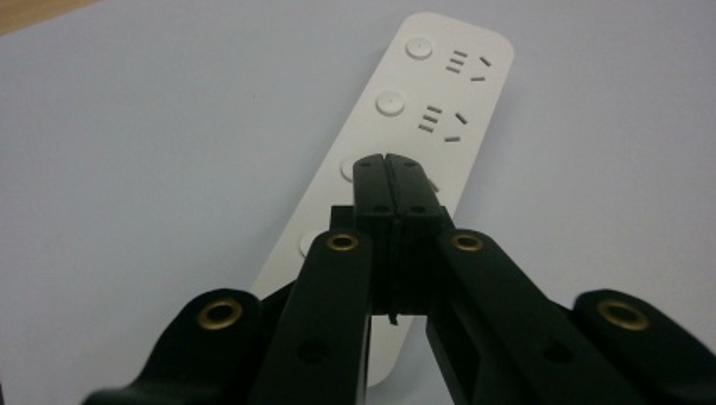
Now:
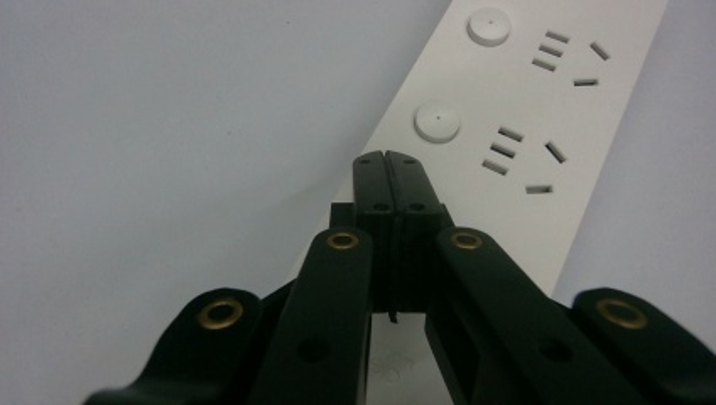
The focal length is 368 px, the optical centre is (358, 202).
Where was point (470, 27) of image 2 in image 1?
[407, 49]
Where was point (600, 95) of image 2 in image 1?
[486, 86]
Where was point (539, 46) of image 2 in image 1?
[450, 59]
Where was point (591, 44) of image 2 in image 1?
[480, 58]
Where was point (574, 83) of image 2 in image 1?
[471, 79]
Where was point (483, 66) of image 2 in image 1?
[412, 74]
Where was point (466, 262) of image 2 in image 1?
on the gripper
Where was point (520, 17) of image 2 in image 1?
[436, 41]
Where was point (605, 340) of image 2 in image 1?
on the gripper
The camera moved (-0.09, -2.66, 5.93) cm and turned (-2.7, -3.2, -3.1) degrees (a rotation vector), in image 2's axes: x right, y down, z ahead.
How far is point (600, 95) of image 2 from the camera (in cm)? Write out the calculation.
In image 1: (486, 86)
Lens distortion: small
Without the rotation = (486, 86) rotated by (2.7, 3.2, 3.1) degrees = (519, 72)
Shift in x = 519 - 600 = -81 px
Pixels from centre = 519 - 358 = 161 px
Depth = (focal length * move right - pixels from centre * move ahead) / shift = (368 * (-0.09) - 161 * 5.93) / (-81) = (-33.12 - 954.73) / (-81) = -987.85 / (-81) = 12.2 cm
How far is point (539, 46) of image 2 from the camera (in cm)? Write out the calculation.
In image 1: (450, 59)
Lens distortion: small
Without the rotation = (450, 59) rotated by (2.7, 3.2, 3.1) degrees = (483, 42)
Shift in x = 483 - 539 = -56 px
Pixels from centre = 483 - 358 = 125 px
Depth = (focal length * move right - pixels from centre * move ahead) / shift = (368 * (-0.09) - 125 * 5.93) / (-56) = (-33.12 - 741.25) / (-56) = -774.37 / (-56) = 13.8 cm
